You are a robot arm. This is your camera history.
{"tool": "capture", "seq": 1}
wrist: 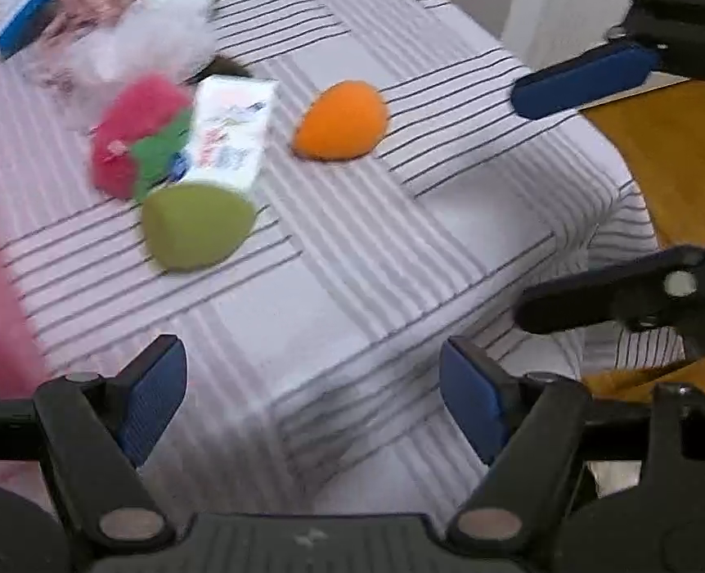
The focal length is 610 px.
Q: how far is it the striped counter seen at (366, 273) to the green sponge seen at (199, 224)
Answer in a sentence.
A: That's roughly 8.5 centimeters.
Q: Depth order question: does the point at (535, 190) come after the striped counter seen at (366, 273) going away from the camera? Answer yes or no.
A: Yes
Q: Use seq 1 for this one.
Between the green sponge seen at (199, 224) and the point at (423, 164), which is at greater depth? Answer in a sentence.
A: That would be the point at (423, 164).
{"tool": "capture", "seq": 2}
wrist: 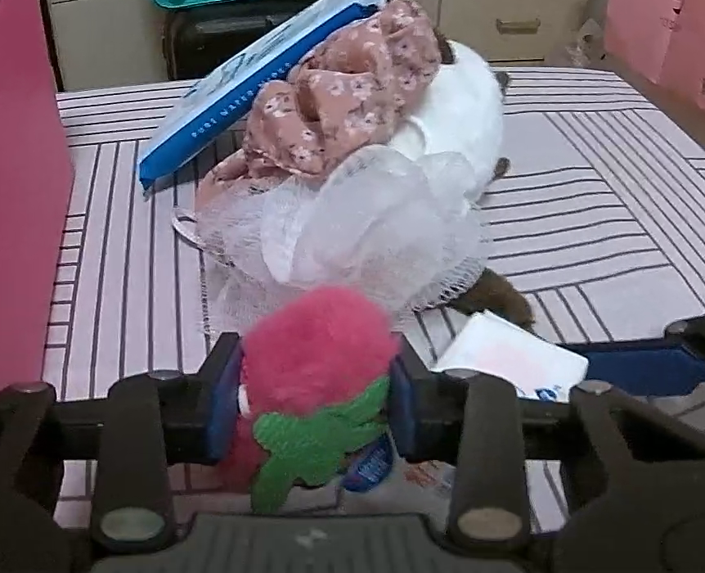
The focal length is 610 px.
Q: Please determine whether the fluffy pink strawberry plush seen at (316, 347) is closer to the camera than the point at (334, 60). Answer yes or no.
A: Yes
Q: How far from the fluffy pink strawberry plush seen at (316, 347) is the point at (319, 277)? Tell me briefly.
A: Roughly 3.4 centimeters in a straight line.
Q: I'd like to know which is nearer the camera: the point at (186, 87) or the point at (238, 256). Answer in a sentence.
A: That's the point at (238, 256).
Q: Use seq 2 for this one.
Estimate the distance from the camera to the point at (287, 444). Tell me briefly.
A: 13.5 centimeters or so.
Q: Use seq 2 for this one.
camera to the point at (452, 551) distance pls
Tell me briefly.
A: Roughly 6.0 centimeters from the viewpoint.
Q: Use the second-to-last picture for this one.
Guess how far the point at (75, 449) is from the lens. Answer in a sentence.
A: It's 8.0 centimeters away.
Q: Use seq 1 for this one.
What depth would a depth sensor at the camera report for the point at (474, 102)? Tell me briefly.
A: About 37.4 centimeters from the camera.
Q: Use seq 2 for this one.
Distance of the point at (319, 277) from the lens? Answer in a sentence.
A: It's about 16.9 centimeters away.
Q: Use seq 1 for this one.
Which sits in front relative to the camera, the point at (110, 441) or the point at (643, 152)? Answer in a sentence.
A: I'd say the point at (110, 441).
